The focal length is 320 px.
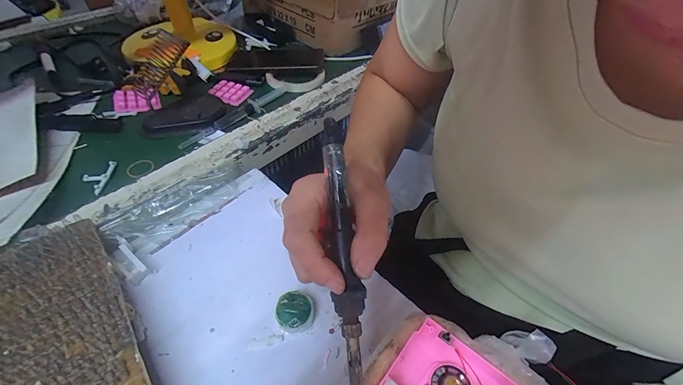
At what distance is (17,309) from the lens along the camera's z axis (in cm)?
24.5

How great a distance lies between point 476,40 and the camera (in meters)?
0.230

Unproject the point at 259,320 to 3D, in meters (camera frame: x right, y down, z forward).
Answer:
(-0.073, 0.114, 0.284)

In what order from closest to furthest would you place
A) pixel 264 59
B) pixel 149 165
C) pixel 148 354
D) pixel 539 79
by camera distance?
pixel 539 79, pixel 148 354, pixel 149 165, pixel 264 59

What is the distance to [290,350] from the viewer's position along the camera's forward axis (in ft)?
0.887

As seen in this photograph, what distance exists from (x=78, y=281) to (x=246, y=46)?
500 mm

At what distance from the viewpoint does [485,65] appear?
0.230m

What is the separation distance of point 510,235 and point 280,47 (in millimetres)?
567

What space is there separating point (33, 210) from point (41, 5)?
2079mm

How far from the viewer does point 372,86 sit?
39.4 cm

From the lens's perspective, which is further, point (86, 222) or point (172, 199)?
point (172, 199)

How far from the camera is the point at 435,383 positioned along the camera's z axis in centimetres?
22.5

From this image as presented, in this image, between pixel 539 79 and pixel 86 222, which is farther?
pixel 86 222

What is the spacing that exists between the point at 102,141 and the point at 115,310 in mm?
274

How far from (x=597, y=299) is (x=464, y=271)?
0.476 feet

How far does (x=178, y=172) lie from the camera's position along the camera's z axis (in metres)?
0.375

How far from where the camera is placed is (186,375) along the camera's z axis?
0.253 meters

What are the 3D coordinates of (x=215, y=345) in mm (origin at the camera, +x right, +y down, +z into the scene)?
(-107, 130, 270)

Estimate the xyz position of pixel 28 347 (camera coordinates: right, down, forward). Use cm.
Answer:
(-22.4, 11.1, 22.8)

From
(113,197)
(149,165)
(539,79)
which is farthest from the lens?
(149,165)

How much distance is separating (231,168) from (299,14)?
1.225 ft

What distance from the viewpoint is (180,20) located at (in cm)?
63.3

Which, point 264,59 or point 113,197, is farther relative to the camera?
point 264,59
